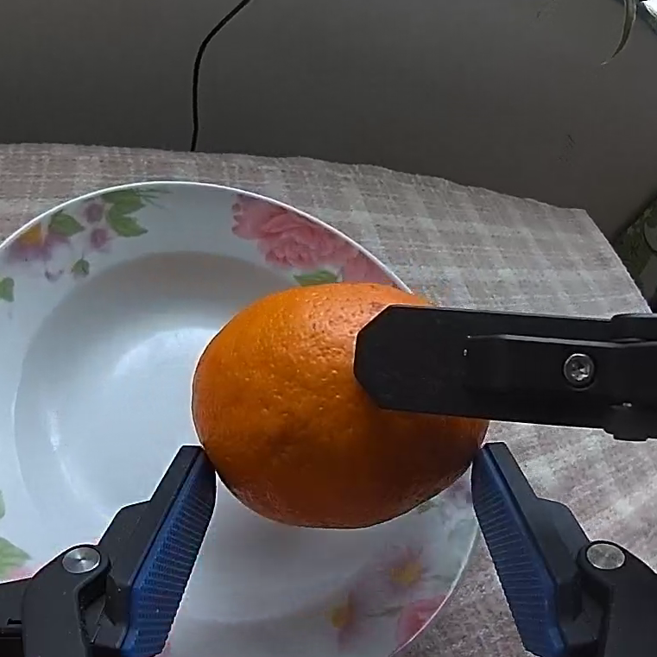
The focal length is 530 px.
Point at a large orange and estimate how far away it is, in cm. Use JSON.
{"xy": [331, 409], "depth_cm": 9.8}
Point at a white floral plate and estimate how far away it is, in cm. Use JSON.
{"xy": [11, 401], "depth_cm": 13.2}
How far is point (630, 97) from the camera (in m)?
0.513
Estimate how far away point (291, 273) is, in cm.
20.8
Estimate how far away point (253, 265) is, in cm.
20.4
